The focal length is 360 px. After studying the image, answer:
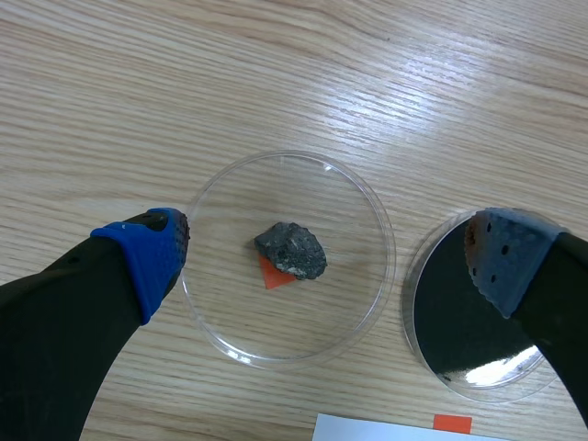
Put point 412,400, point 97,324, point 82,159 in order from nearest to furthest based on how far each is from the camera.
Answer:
1. point 97,324
2. point 82,159
3. point 412,400

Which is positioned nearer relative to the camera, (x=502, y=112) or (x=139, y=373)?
(x=139, y=373)

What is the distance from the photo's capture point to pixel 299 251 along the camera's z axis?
0.154 metres

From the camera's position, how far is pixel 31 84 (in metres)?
0.150

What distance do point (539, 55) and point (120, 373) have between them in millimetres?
251

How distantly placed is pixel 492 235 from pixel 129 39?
162 mm

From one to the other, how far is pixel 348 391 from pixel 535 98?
17.2 cm

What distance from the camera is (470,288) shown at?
0.174 meters

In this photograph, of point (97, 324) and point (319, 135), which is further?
point (319, 135)

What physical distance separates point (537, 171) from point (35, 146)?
23.4cm

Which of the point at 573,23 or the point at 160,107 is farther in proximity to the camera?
the point at 573,23

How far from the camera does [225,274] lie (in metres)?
0.161

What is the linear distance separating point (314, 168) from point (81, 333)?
11.8cm

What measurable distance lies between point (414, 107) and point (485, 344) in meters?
0.121

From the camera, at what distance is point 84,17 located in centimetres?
15.3

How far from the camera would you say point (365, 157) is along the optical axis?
6.66 inches

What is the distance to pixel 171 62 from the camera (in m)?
0.157

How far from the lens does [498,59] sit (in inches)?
6.98

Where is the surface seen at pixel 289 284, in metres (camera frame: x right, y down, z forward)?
(-0.003, 0.026, 0.165)

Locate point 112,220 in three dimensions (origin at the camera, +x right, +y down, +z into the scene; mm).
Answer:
(-80, -3, 155)

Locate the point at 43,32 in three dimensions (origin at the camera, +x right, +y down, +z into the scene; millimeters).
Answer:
(-107, -82, 151)

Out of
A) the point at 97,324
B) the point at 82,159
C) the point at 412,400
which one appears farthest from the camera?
the point at 412,400

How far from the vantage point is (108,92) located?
0.506 ft
